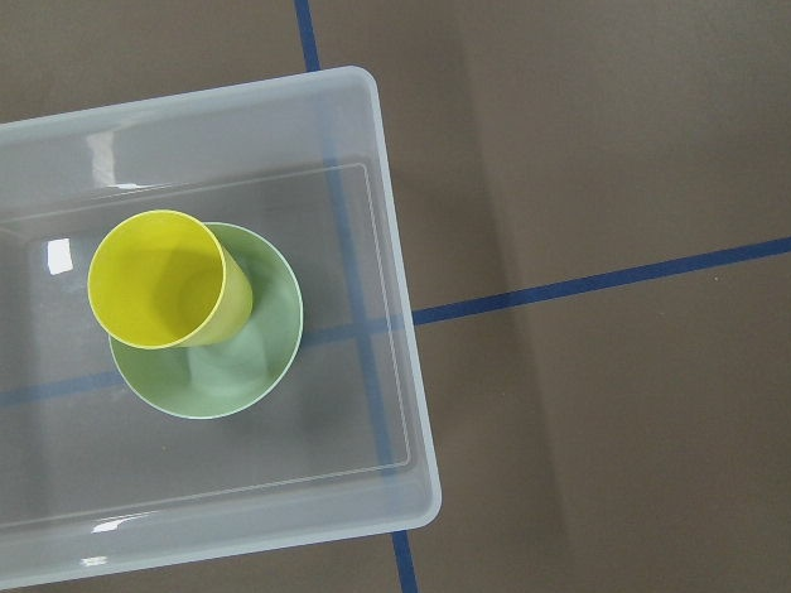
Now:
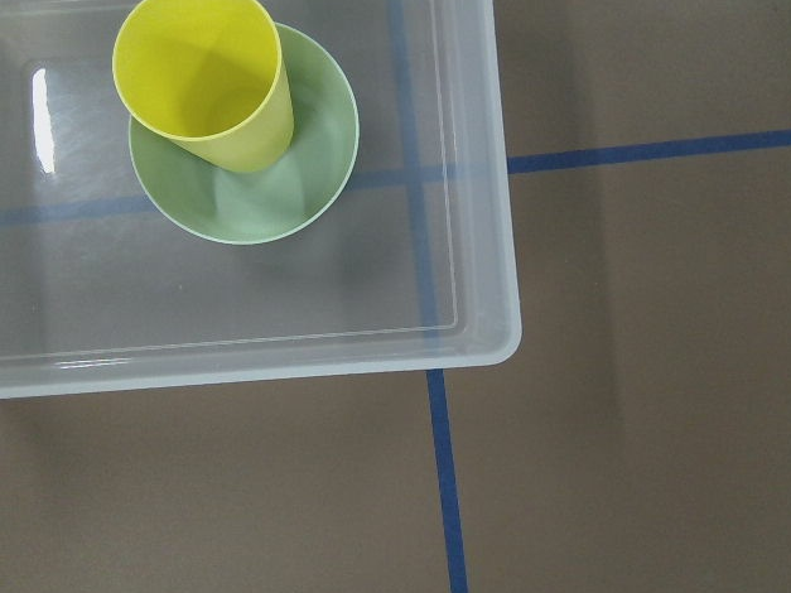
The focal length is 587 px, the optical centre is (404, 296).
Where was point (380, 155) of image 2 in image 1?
[331, 314]
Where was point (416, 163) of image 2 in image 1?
[364, 318]
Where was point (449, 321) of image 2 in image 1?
[403, 458]
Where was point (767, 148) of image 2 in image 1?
[677, 274]
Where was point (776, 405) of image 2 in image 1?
[711, 512]
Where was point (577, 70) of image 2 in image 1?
[498, 222]
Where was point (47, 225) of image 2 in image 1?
[48, 401]
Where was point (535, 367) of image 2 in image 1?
[485, 494]
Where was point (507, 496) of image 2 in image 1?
out of view
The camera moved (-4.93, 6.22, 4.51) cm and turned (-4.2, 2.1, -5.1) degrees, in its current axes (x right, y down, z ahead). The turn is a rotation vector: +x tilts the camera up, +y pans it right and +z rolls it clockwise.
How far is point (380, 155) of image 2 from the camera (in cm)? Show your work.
In image 1: (331, 314)
Lens distortion: small
Without the rotation = (331, 314) rotated by (4.2, -2.1, 5.1) degrees = (310, 263)
Parallax in y = 263 - 155 = 108 px
Pixels from centre = 263 - 296 = -33 px
Depth = (focal length * move down - pixels from centre * move ahead) / parallax = (587 * 6.22 - (-33) * 4.51) / 108 = (3651.14 - (-148.83)) / 108 = 3799.97 / 108 = 35.2 cm
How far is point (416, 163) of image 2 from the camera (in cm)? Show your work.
In image 1: (364, 318)
Lens distortion: small
Without the rotation = (364, 318) rotated by (4.2, -2.1, 5.1) degrees = (342, 270)
Parallax in y = 270 - 163 = 107 px
Pixels from centre = 270 - 296 = -26 px
Depth = (focal length * move down - pixels from centre * move ahead) / parallax = (587 * 6.22 - (-26) * 4.51) / 107 = (3651.14 - (-117.26)) / 107 = 3768.4 / 107 = 35.2 cm
